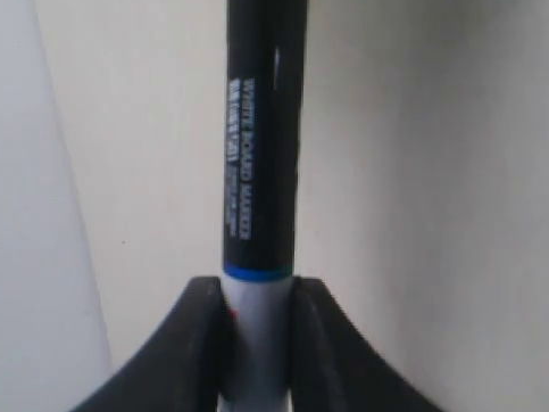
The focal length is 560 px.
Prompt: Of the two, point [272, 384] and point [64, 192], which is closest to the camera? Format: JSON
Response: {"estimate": "point [272, 384]"}

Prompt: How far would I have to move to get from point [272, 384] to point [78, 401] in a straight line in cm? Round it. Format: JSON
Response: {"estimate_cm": 21}

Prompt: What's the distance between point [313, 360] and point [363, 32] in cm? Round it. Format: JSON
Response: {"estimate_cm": 8}

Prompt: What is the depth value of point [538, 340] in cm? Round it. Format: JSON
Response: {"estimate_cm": 11}

